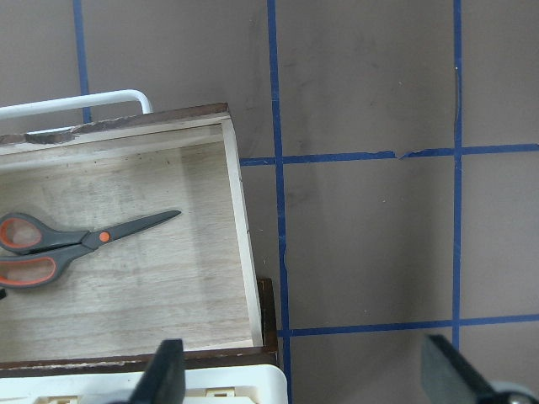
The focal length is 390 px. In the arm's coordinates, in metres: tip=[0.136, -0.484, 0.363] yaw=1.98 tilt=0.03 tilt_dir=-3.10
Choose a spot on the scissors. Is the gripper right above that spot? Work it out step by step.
Scissors: at (45, 250)
Going straight down, the gripper lands at: (278, 228)
Offset right in the picture ≈ -0.240 m
Offset up in the picture ≈ -0.001 m
Picture right, in the arm's axes = (cos(yaw), sin(yaw)) = (cos(1.98), sin(1.98)) = (-0.398, 0.917)
Picture up, in the arm's axes = (-sin(yaw), cos(yaw)) = (-0.917, -0.398)
Move = offset right · picture right + offset up · picture up = -0.240 · (-0.398, 0.917) + (-0.001) · (-0.917, -0.398) = (0.096, -0.220) m
Goal = tip + move = (0.136, -0.484) + (0.096, -0.220) = (0.232, -0.704) m
Length of the move = √(0.096² + (-0.220)²) = 0.240 m
Lined up (within 0.02 m)? 0.240 ≥ 0.02, so no
